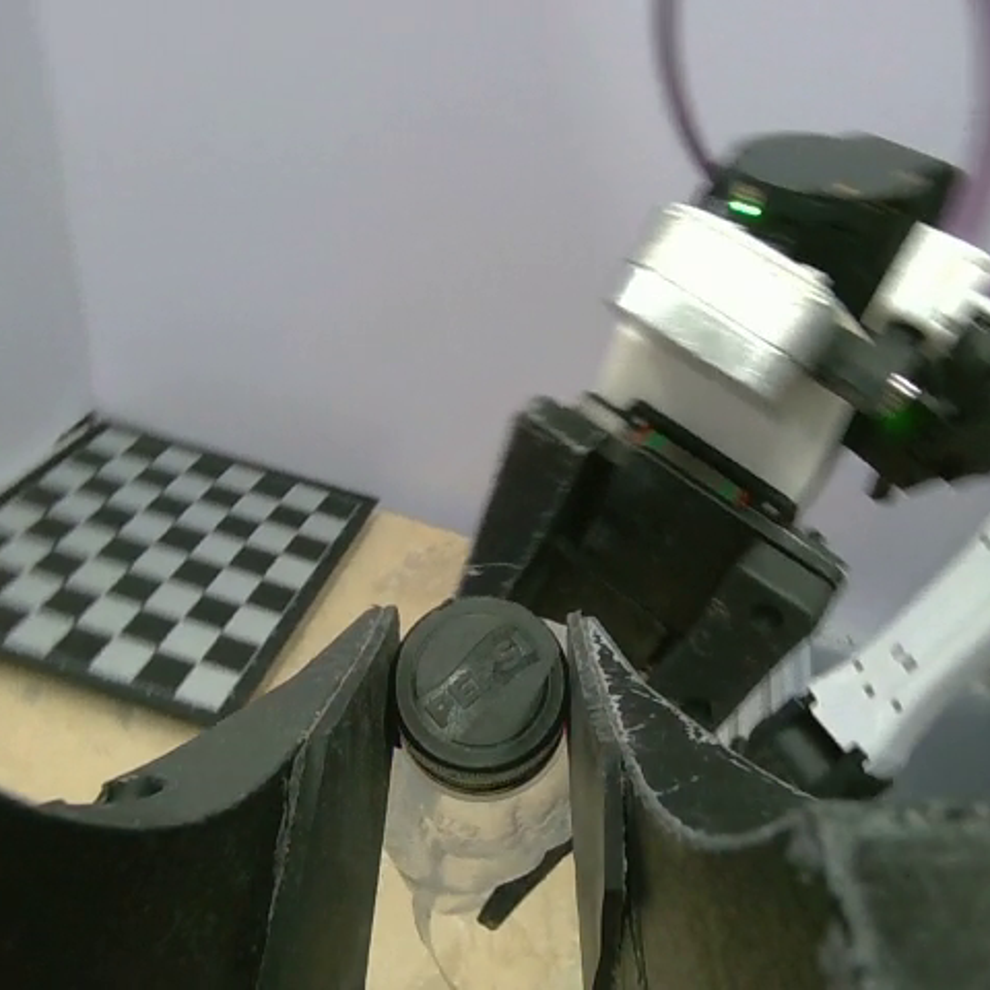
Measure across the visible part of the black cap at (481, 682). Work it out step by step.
Physical size ≈ 3.1 cm
Edge pixels: (481, 599), (481, 790)
Size in the image = 790 − 599 = 191 px
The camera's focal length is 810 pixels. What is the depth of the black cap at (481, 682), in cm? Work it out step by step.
Depth = focal length × physical size ÷ size in the image = 810 × 3.1 ÷ 191 = 13.1 cm
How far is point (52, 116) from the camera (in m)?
0.738
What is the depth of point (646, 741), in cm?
8.9
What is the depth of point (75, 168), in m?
0.765
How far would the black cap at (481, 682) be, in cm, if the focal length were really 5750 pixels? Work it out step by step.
Depth = focal length × physical size ÷ size in the image = 5750 × 3.1 ÷ 191 = 93.3 cm
